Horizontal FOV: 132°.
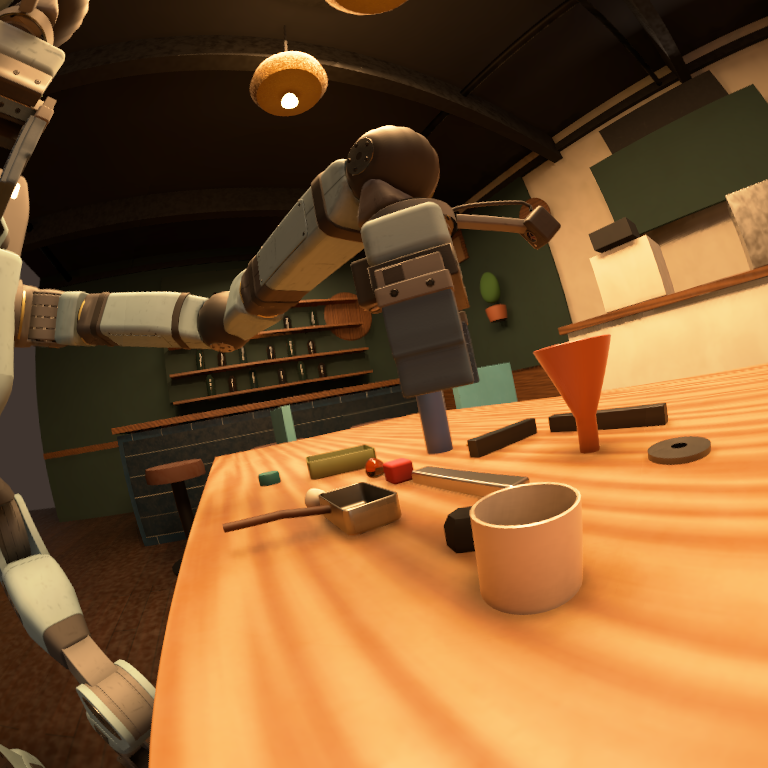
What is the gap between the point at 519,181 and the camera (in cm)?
357.6

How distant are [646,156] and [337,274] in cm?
456.3

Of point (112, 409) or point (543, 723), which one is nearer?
point (543, 723)

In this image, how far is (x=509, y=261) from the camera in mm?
4070

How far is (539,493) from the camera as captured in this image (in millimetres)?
177

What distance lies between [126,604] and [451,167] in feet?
17.21

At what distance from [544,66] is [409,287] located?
3724 millimetres

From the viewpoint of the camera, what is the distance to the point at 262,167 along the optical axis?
297.0cm

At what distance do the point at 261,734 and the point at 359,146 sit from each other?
0.35 metres

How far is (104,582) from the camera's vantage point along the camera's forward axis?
54.73 inches

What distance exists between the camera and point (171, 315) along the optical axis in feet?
1.53

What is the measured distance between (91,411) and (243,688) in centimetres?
504.1

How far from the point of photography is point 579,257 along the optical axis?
126.35 inches

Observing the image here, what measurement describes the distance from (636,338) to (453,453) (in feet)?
5.59

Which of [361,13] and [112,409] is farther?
[112,409]

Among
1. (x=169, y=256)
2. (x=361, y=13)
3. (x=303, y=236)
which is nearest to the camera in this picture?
(x=303, y=236)

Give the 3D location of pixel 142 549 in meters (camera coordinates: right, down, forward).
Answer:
(-2.032, 1.392, 2.051)

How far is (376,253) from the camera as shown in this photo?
191mm

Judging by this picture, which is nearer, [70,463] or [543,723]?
[543,723]

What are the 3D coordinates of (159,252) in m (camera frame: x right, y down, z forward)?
(-3.313, -1.940, 3.889)

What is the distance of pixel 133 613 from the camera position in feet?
3.61

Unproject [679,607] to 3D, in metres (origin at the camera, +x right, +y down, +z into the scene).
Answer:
(0.132, 0.100, 0.082)

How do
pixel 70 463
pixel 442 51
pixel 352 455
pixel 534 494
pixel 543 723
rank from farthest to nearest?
1. pixel 70 463
2. pixel 442 51
3. pixel 352 455
4. pixel 534 494
5. pixel 543 723
